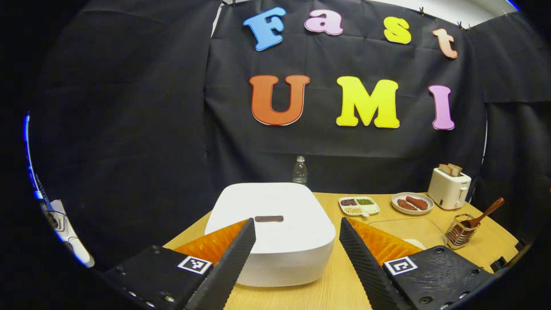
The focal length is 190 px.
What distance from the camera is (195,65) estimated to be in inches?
30.58

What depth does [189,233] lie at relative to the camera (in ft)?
1.591

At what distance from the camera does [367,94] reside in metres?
0.753

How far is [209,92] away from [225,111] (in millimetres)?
158

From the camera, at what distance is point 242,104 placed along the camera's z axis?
2.876 ft

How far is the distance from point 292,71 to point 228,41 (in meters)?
0.443

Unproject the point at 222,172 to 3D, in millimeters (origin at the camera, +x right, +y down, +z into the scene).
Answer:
(-296, 113, 978)

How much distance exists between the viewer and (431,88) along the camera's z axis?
639 mm

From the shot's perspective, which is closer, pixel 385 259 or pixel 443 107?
pixel 385 259

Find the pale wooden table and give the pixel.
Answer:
[306, 300]

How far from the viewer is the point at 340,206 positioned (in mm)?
640

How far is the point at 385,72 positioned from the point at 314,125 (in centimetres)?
49.4

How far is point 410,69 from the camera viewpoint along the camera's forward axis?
66.7cm

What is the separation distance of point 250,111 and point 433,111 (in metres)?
0.963

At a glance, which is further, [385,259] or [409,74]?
[409,74]

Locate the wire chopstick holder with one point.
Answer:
[459,232]

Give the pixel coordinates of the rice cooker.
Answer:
(272, 231)

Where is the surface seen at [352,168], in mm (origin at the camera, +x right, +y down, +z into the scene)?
(375, 82, 843)

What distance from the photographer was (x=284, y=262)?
8.59 inches
